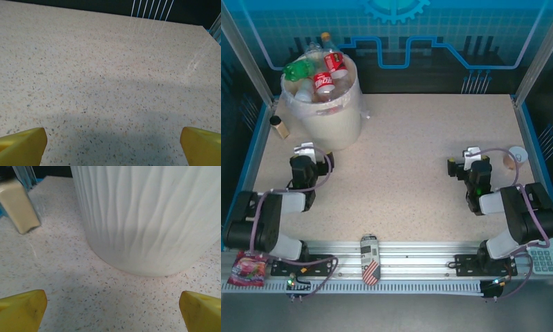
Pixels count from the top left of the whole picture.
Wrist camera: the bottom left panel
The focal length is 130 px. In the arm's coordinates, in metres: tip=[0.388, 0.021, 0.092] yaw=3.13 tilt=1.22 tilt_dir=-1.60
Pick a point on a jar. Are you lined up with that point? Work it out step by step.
Jar: pixel (19, 205)
Spot straight below the gripper: (108, 327)
Gap right in the image ≈ -0.150 m
Gap up in the image ≈ 0.155 m
Image right, in the arm's axes = (cos(yaw), sin(yaw)) = (cos(3.13), sin(3.13)) = (-1.000, 0.012)
Image up, in the arm's axes = (-sin(yaw), cos(yaw)) = (-0.012, -1.000)
Move = gap right · image right + gap up · image up = -0.150 · (-1.000, 0.012) + 0.155 · (-0.012, -1.000) = (0.148, -0.157) m
Target = tip + move = (0.388, 0.021) + (0.148, -0.157) = (0.536, -0.136) m
Distance to move = √(0.148² + (-0.157)²) = 0.216 m
Lined up (within 0.02 m)? 0.216 ≥ 0.02, so no
